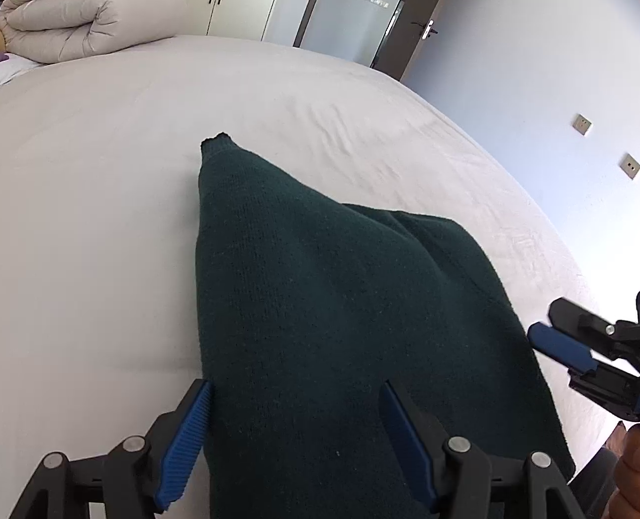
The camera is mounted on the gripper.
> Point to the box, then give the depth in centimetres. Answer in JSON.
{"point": null, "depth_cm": null}
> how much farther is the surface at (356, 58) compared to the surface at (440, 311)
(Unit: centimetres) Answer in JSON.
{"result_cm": 304}
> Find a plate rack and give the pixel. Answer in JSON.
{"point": null}
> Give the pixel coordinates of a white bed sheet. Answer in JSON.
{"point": [47, 257]}
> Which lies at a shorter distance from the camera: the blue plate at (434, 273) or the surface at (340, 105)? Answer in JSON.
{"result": null}
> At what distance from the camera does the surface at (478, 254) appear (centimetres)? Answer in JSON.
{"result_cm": 24}
